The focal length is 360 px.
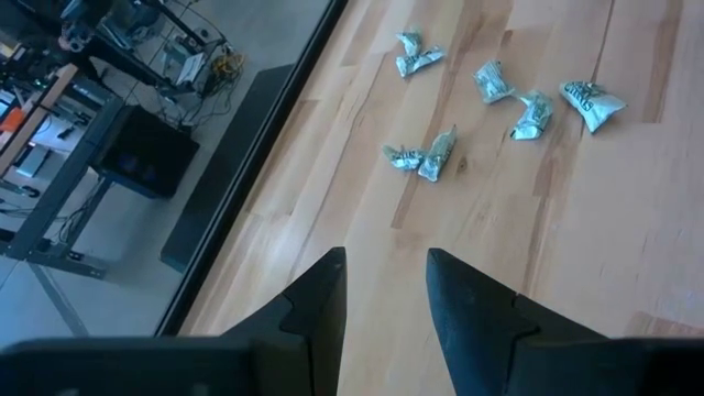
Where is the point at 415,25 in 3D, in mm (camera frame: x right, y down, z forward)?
(72, -212, 428)

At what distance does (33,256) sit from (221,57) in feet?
6.715

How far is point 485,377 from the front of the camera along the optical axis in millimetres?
69

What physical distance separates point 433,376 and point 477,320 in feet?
0.655

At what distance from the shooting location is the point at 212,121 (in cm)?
269.5

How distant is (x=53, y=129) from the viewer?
2843 millimetres

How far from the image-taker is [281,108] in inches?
19.39

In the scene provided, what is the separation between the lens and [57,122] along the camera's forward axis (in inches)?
112.37

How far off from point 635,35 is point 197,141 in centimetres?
282.7

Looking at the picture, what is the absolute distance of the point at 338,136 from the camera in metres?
0.417

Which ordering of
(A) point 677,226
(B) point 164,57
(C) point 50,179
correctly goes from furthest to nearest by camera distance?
(B) point 164,57, (C) point 50,179, (A) point 677,226

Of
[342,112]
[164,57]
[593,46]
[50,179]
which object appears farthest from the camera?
[164,57]

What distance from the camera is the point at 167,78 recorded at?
3.186 m

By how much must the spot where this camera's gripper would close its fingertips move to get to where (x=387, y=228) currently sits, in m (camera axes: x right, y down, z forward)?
(0.019, 0.005, 0.211)

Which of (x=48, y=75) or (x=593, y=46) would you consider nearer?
(x=593, y=46)

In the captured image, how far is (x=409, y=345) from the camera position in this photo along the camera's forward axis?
0.859ft

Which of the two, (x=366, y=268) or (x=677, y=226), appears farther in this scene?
(x=366, y=268)

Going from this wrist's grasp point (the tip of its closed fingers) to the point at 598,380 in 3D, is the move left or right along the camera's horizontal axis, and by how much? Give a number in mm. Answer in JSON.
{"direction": "right", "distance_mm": 18}

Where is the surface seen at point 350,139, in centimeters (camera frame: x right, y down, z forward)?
(-0.6, -7.0, 40.2)

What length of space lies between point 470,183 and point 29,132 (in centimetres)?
275.7

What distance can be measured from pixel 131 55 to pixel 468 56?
145.50 inches

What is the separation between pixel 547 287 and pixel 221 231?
1.206 ft

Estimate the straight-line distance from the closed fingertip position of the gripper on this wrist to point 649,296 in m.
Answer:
0.183

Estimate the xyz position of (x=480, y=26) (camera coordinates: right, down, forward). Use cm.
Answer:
(13.0, -18.1, 36.8)

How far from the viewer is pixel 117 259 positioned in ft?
8.449

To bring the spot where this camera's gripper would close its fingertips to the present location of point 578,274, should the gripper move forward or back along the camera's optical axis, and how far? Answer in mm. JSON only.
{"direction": "forward", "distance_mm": 113}
